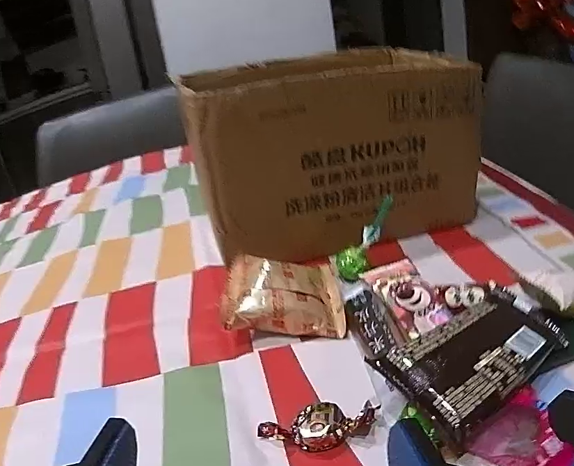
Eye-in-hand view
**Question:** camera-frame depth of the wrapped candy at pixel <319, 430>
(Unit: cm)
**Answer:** roughly 19.1 cm

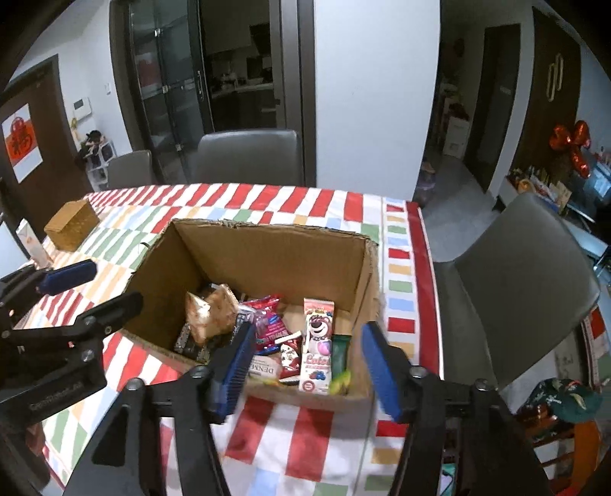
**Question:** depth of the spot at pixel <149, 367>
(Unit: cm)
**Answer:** roughly 26.9 cm

